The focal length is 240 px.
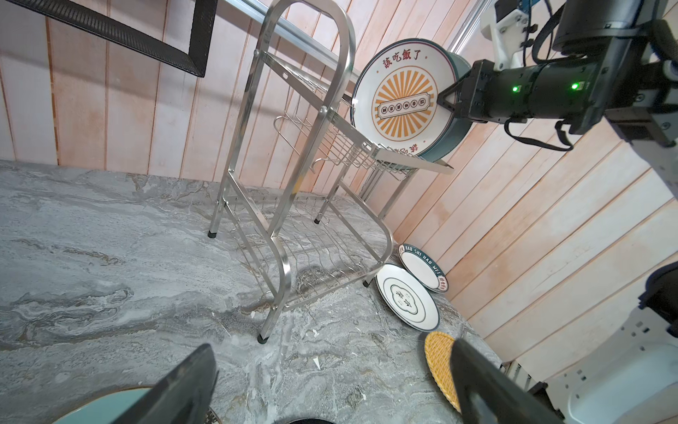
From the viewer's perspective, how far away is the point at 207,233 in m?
0.486

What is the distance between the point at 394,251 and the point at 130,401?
722 millimetres

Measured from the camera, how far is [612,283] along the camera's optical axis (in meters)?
0.574

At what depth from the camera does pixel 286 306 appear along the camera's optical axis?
0.421 m

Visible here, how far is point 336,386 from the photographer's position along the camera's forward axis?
0.385 metres

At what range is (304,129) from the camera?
721 mm

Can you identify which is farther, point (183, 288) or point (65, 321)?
point (183, 288)

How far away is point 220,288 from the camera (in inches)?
16.17

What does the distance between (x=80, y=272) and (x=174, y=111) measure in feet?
1.110

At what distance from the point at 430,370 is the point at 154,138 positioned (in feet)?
2.429

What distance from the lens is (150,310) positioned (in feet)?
1.098

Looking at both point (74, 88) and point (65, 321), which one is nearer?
point (65, 321)

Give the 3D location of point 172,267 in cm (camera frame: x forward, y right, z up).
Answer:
(39.8, -26.7, -7.6)

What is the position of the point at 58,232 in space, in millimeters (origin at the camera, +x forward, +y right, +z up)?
(352, -407, -19)

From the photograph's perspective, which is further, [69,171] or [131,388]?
[69,171]

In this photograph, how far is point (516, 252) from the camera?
70.4 cm

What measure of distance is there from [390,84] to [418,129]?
10.4 cm

